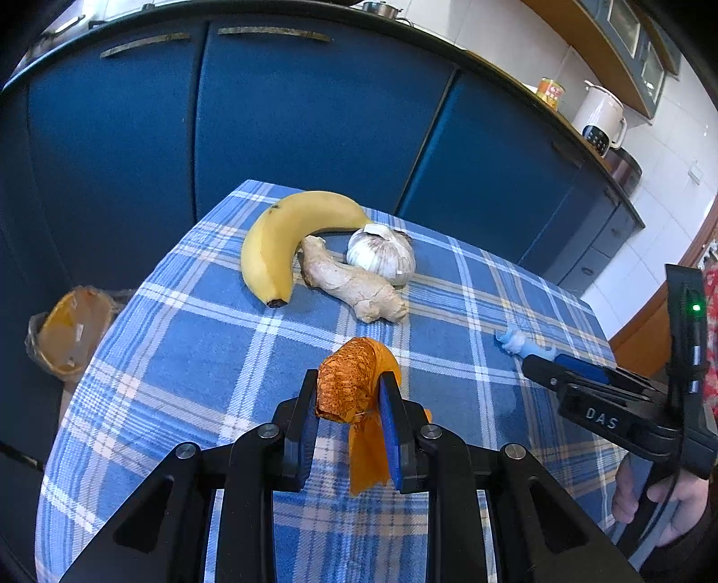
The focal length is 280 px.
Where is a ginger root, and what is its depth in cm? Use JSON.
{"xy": [355, 287], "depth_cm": 18.3}
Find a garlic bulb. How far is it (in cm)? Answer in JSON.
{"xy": [382, 256], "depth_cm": 19.7}
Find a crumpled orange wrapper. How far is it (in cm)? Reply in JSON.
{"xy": [348, 386], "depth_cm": 10.2}
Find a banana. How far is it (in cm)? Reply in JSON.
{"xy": [278, 242], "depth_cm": 17.8}
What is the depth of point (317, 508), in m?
0.105
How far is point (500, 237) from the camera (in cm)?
63.3
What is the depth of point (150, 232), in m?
0.404
